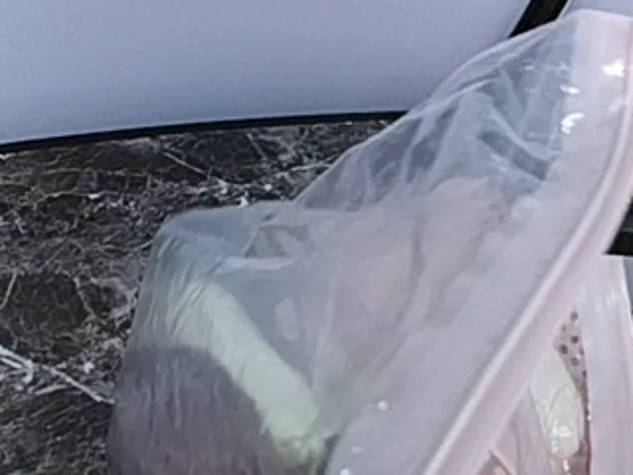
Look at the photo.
What's the depth of the surface at 224,169 in this frame?
0.618 m

What is the direct line distance between the surface at 224,169 and the surface at 32,97?
0.187 m

So is the surface at 72,375 further from the camera than 0.2 m, would you say?
yes

How distant is the surface at 455,4 from the surface at 60,198?
0.481 m

Work out how far the surface at 46,224 is from the camera's viewpoint.
0.502 m

Find which of the surface at 455,4 and the surface at 60,198 lies farther from the camera.
the surface at 455,4

How much more distant than the surface at 91,282 is the surface at 32,97?
0.073 m

